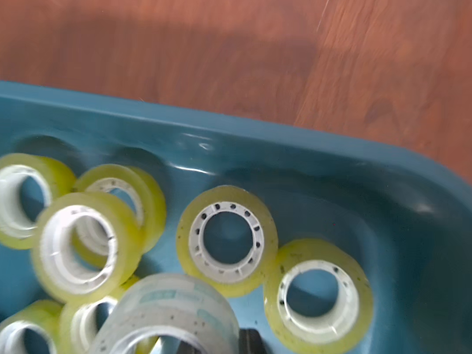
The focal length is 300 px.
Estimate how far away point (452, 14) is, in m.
0.145
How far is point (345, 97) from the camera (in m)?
0.152
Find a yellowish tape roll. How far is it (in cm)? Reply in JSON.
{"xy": [73, 283], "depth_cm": 13.6}
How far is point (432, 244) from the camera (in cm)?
11.7
